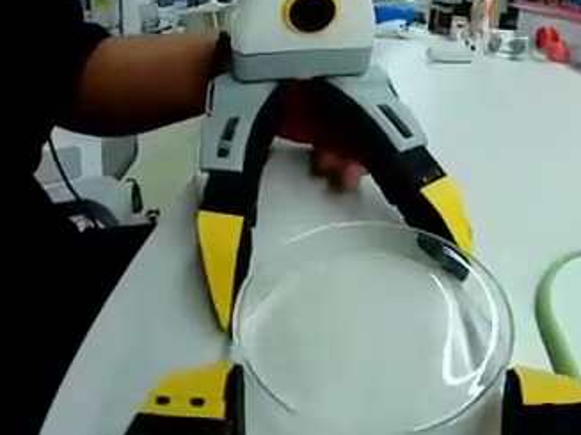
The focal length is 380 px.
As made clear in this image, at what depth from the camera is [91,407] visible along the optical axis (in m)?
0.12

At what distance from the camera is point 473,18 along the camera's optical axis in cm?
100.7

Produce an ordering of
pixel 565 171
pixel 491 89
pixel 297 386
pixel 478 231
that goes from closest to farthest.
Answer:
pixel 297 386 → pixel 478 231 → pixel 565 171 → pixel 491 89

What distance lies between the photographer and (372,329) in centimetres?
14.4

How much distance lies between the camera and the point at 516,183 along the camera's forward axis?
0.754 ft

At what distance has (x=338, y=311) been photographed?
0.506 feet

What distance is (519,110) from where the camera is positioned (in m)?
0.37

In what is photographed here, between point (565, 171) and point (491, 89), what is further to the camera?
point (491, 89)

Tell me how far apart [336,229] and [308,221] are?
1.9 cm

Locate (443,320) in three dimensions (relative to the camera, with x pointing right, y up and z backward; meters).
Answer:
(0.062, -0.044, -0.143)

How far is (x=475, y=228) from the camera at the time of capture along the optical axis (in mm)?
193

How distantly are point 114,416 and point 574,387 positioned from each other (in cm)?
14.8

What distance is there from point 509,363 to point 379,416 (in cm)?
5.5

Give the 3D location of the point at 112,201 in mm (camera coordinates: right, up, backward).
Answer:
(-234, 16, -450)

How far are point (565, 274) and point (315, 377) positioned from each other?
128mm

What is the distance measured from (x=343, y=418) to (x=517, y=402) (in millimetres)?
59

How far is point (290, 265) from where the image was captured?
0.18 meters

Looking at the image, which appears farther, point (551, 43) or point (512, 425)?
point (551, 43)

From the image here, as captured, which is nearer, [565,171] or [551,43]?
[565,171]

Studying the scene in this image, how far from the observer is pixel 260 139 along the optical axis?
19.0 cm

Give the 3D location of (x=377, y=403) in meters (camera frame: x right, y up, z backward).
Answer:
(0.027, -0.065, -0.116)

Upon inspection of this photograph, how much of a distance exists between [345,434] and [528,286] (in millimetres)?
111

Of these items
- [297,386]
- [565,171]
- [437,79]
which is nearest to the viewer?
[297,386]
